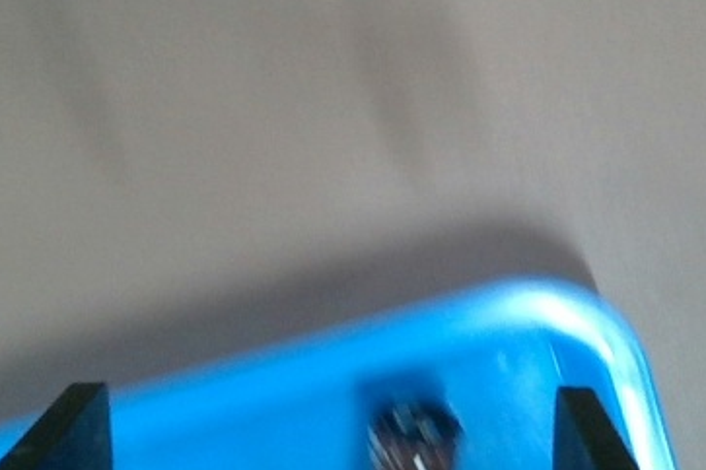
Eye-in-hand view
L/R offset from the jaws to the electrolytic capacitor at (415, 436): right: 0.8 inches
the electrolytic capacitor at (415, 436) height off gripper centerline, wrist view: down: 1.4 inches
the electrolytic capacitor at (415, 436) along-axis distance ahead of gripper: 2.6 inches
